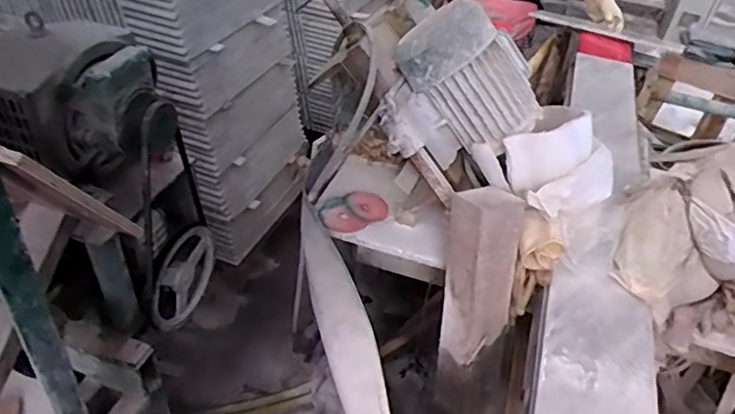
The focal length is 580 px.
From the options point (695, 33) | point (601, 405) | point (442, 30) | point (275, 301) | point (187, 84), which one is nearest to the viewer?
point (601, 405)

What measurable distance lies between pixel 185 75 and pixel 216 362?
2.386 feet

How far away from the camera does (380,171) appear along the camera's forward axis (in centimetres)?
114.4

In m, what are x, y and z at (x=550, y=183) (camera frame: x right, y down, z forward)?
(0.272, -0.035, 0.857)

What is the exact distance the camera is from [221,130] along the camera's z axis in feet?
4.261

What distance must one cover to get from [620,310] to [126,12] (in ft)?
3.162

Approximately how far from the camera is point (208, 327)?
1.531m

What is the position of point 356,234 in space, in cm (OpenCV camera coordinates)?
(-1.8, 4.8, 100.4)

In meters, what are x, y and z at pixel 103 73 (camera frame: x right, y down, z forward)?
(-0.345, -0.175, 0.751)

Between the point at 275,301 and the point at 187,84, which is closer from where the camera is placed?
the point at 187,84

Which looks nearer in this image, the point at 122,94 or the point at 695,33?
the point at 122,94

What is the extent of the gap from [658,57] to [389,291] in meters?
1.077

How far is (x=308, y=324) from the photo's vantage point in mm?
1572

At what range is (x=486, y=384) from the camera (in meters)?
0.977

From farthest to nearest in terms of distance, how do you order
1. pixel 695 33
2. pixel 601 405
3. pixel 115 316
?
pixel 695 33 → pixel 115 316 → pixel 601 405

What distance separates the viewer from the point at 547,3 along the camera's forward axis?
1.951 meters

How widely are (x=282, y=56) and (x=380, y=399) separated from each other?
0.935 m

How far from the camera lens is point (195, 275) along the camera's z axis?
3.452 ft

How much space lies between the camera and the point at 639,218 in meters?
0.906

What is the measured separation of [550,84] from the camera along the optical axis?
181.6 centimetres

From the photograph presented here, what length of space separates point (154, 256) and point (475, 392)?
0.590 m

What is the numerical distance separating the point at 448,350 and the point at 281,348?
70.9 centimetres

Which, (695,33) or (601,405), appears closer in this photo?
(601,405)
